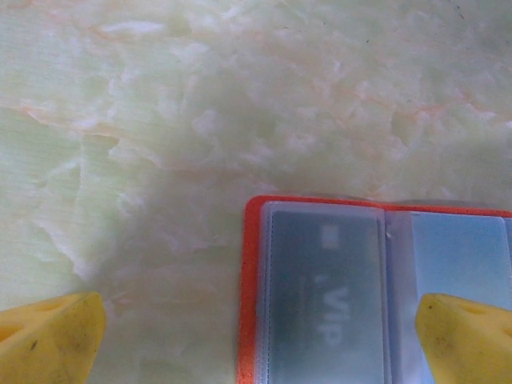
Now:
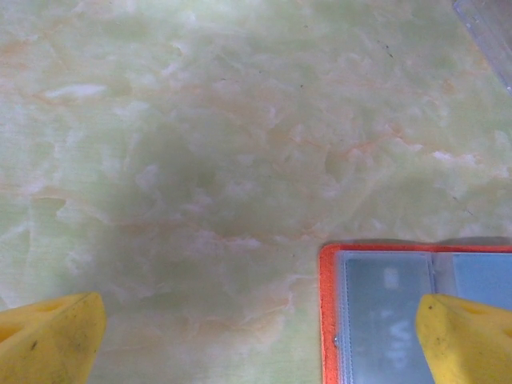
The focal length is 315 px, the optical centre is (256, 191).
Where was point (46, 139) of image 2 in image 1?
[101, 74]
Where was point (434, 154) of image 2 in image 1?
[507, 124]
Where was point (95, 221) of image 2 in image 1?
[149, 163]
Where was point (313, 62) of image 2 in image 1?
[379, 18]
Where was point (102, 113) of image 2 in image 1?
[159, 52]
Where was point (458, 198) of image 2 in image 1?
out of view
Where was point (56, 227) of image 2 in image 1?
[108, 166]
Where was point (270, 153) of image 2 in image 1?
[334, 108]
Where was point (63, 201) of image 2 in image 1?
[116, 140]
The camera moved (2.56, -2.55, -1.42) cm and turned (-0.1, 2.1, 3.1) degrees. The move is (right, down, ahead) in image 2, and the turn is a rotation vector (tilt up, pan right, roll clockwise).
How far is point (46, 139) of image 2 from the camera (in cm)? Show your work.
In image 1: (101, 74)
Lens distortion: small
With the camera's turn undone = (101, 74) rotated by (0.1, -2.1, -3.1) degrees = (80, 80)
Disparity in y = 80 - 139 = -59 px
Pixels from centre = 80 - 191 = -111 px
Depth = (focal length · move down - pixels from centre · move ahead) / disparity = (315 · (-2.55) - (-111) · (-1.42)) / (-59) = (-803.25 - 157.62) / (-59) = -960.87 / (-59) = 16.3 cm
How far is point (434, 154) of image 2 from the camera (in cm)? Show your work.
In image 1: (507, 124)
Lens distortion: small
With the camera's turn undone = (507, 124) rotated by (0.1, -2.1, -3.1) degrees = (485, 112)
Disparity in x = 485 - 434 = 51 px
Pixels from centre = 485 - 256 = 229 px
Depth = (focal length · move right - pixels from centre · move ahead) / disparity = (315 · 2.56 - 229 · (-1.42)) / 51 = (806.4 - (-325.18)) / 51 = 1131.58 / 51 = 22.2 cm
